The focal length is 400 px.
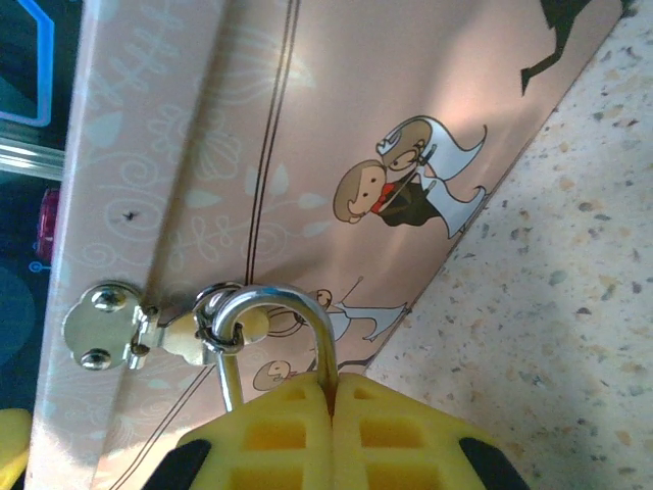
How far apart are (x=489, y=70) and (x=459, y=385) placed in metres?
0.070

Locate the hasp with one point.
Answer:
(112, 325)

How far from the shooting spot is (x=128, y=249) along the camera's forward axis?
0.062 metres

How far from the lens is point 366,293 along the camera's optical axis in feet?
0.322

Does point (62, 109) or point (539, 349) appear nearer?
point (539, 349)

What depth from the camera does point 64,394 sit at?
77mm

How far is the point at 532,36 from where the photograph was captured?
7.1cm

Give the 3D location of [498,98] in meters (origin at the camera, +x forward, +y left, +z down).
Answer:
(0.077, -0.033, -0.029)

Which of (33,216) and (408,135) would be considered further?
(33,216)

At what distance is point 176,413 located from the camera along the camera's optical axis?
3.76 inches

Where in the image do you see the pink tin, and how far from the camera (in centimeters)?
[306,123], 6.3 centimeters

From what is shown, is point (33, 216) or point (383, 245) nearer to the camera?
point (383, 245)

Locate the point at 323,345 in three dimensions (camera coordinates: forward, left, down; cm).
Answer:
(8.1, 0.1, 2.0)

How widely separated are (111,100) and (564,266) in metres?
0.084

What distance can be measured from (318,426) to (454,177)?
57 mm

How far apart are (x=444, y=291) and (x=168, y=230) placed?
0.232ft

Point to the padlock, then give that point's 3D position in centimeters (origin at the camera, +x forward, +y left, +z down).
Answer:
(275, 294), at (7.5, 1.0, 0.9)

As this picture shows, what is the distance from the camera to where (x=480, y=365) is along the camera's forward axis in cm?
9.3

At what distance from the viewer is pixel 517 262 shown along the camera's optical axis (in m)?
0.088

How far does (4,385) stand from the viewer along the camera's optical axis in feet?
1.877
